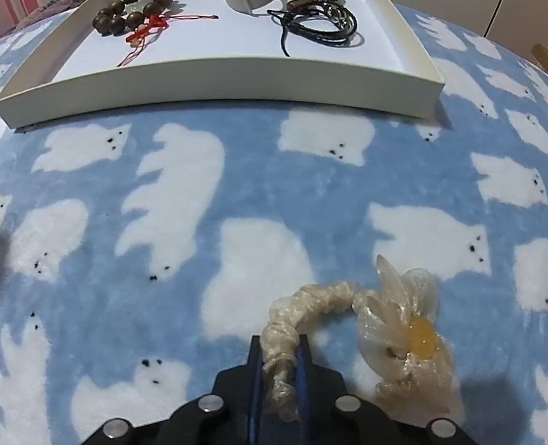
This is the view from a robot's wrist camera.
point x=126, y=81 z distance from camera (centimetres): 16.7
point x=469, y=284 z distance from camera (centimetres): 13.7
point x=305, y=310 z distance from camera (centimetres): 11.5
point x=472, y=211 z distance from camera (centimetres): 15.9
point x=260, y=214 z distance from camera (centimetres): 15.1
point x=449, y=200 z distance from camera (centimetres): 16.2
